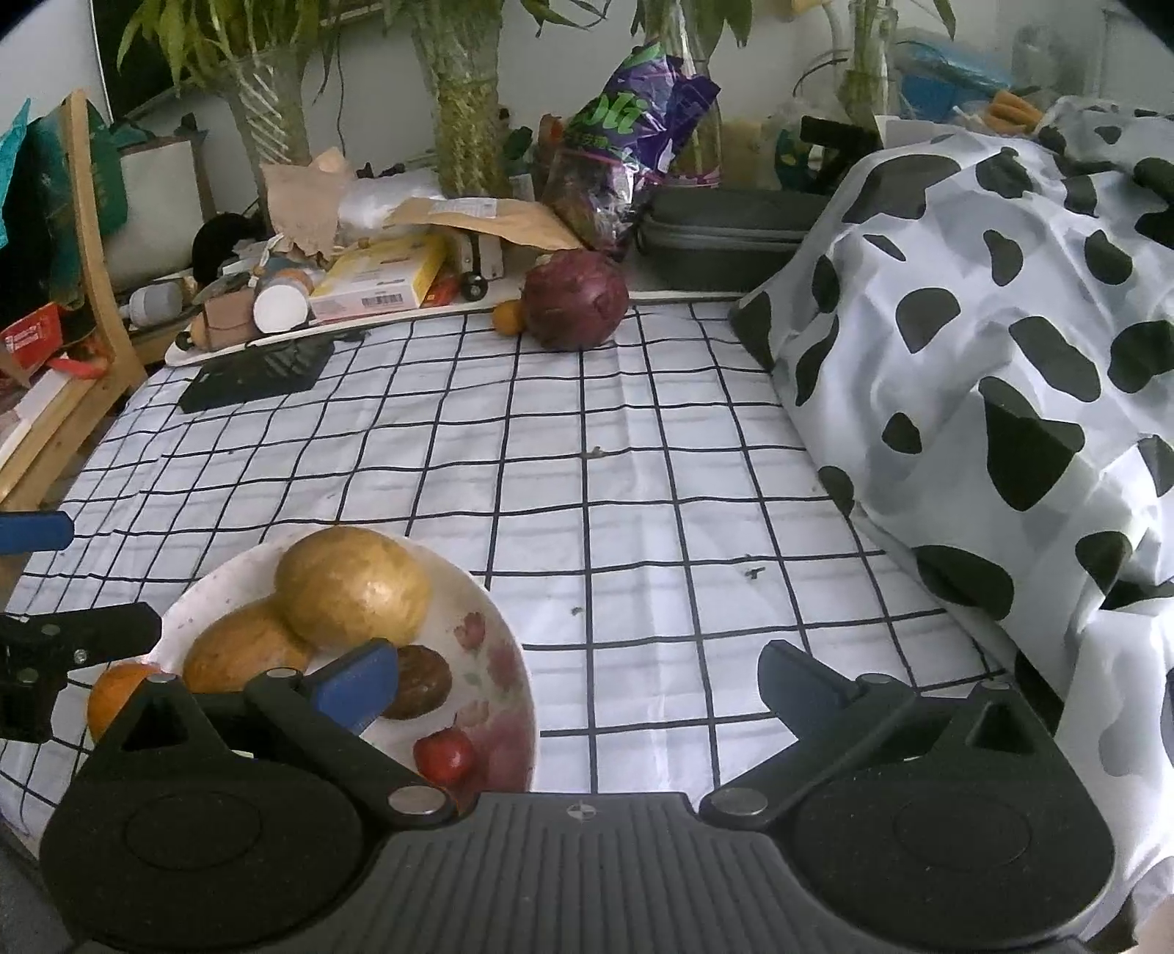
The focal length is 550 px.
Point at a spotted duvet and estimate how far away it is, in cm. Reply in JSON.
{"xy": [991, 331], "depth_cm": 25.2}
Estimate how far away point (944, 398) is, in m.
0.254
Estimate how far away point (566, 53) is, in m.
0.752
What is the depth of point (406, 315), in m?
0.424
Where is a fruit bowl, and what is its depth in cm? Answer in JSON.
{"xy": [501, 634], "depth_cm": 20.5}
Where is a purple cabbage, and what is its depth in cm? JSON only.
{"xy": [577, 309], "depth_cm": 35.0}
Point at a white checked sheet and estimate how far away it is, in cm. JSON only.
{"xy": [624, 470], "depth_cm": 30.1}
